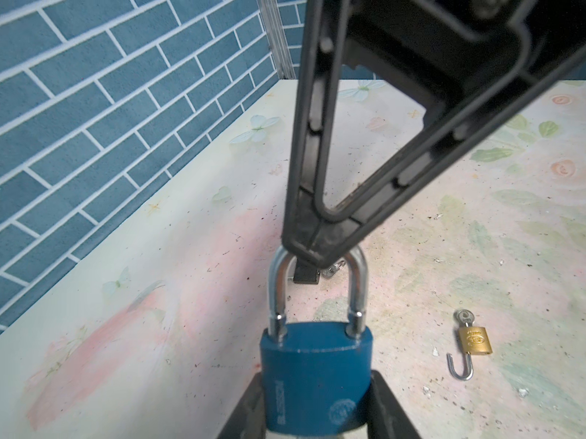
The in-plane displacement between the gripper axis and the silver shackle located at column 279, row 331 amounts to 0.4 inches to the left and 1.2 inches up.
Distance from the claw tips to the small brass padlock located at column 472, row 334 is estimated at 7.2 inches.
From the fingertips, the distance to the blue padlock located at column 316, row 355 comes to 1.1 inches.
